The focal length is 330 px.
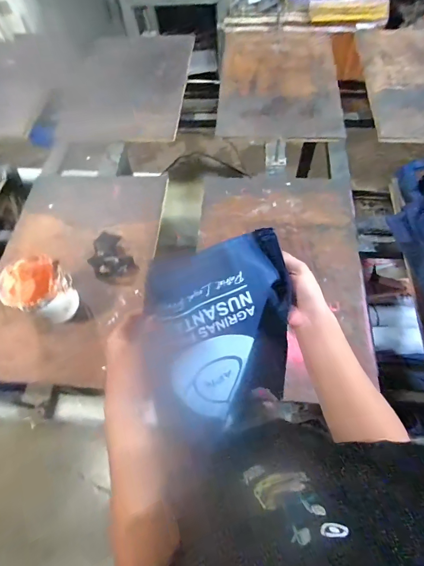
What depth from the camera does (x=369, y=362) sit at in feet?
2.26

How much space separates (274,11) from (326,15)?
29.5 cm

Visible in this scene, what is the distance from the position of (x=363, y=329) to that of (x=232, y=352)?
39.4 cm

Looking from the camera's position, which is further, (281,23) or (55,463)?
(55,463)

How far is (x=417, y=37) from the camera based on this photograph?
136.0cm

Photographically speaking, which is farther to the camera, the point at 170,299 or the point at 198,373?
the point at 198,373

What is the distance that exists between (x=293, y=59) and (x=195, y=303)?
1.33 metres

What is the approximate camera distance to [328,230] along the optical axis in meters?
0.82

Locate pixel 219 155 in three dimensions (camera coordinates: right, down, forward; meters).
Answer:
(0.050, -0.895, 2.322)

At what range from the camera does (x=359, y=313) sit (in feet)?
2.40

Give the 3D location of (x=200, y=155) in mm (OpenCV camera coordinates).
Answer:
(-62, -691, 1798)

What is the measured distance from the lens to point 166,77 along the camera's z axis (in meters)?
1.79

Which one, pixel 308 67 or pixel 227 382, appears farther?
pixel 308 67

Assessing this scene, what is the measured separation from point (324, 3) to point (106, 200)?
1961 mm

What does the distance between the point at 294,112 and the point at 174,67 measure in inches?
39.52

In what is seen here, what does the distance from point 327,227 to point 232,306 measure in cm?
52.0

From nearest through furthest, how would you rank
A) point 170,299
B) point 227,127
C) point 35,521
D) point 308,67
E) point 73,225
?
point 170,299 < point 73,225 < point 227,127 < point 308,67 < point 35,521

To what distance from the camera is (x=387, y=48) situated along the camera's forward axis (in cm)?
139.4

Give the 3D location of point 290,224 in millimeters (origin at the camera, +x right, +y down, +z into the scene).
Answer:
(203, -151, 854)

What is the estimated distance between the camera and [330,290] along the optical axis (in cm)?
76.7

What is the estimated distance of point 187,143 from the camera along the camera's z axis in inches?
88.94

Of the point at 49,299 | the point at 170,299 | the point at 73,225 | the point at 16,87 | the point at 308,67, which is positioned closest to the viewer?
the point at 170,299

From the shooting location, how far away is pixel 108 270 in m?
0.80
